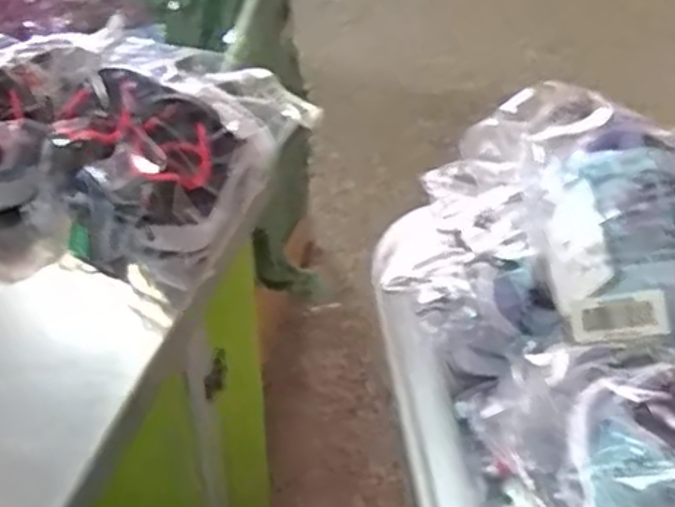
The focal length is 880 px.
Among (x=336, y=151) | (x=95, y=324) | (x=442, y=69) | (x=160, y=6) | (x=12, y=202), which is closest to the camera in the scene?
(x=95, y=324)

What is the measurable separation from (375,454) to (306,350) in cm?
20.7

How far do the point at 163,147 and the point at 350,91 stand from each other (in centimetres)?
129.3

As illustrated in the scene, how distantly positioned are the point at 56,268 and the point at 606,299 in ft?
1.28

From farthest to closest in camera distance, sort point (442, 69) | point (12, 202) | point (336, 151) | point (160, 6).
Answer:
point (442, 69) > point (336, 151) > point (160, 6) > point (12, 202)

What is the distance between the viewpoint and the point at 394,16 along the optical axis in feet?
6.96

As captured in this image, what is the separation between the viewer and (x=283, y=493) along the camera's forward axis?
1.34 metres

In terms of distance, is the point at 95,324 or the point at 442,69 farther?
the point at 442,69

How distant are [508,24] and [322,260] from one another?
2.927ft

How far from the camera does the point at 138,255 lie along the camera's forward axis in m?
0.65

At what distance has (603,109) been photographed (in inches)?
22.46

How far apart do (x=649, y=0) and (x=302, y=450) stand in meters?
1.37

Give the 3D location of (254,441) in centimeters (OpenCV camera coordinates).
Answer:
(-9.6, 21.6, 100.9)

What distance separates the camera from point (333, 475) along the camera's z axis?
135.2cm

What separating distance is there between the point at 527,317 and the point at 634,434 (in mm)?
163

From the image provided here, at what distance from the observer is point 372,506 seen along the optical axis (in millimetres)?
1302

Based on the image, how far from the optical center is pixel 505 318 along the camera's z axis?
0.62 m

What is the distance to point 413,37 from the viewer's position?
6.901 ft

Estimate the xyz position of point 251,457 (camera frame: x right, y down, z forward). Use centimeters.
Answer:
(-10.0, 23.7, 101.8)

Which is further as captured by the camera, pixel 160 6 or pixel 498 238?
pixel 160 6

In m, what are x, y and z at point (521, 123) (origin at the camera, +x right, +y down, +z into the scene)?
(0.122, -0.086, 0.600)

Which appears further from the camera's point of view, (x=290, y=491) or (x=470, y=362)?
(x=290, y=491)

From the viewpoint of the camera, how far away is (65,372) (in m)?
0.59
